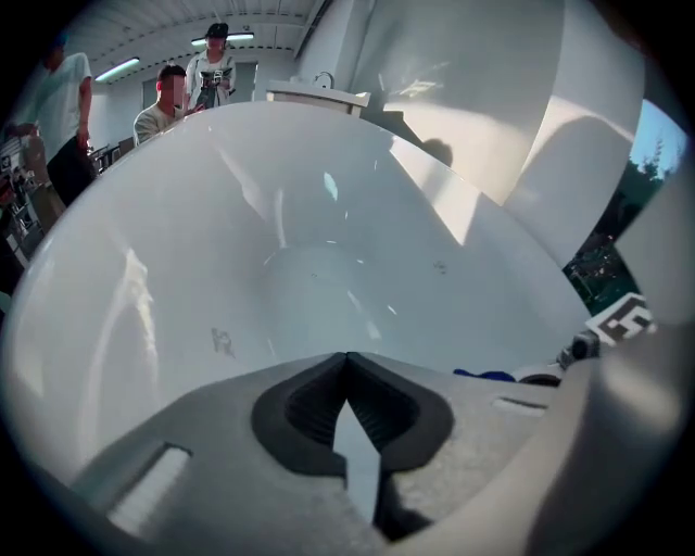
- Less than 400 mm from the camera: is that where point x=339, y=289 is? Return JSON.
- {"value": false}
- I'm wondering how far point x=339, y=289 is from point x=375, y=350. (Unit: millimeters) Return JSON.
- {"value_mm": 232}
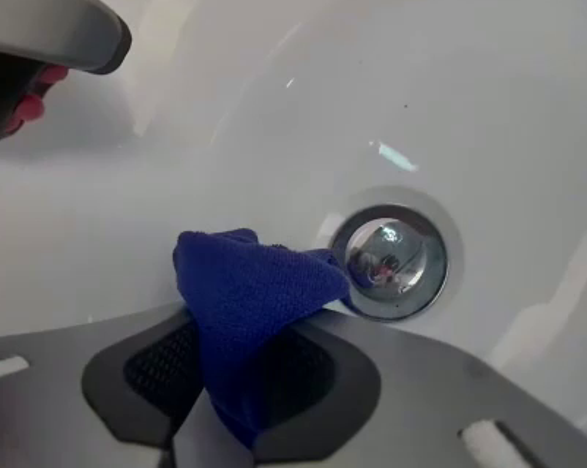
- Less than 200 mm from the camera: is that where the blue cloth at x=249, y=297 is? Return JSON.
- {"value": true}
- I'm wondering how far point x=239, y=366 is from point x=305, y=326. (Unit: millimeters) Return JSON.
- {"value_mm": 31}
